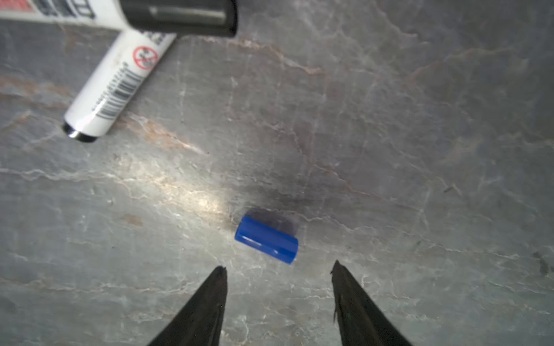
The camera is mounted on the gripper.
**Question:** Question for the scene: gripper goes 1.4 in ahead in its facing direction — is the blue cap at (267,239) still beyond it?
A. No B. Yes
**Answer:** A

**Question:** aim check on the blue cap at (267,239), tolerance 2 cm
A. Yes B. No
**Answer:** A

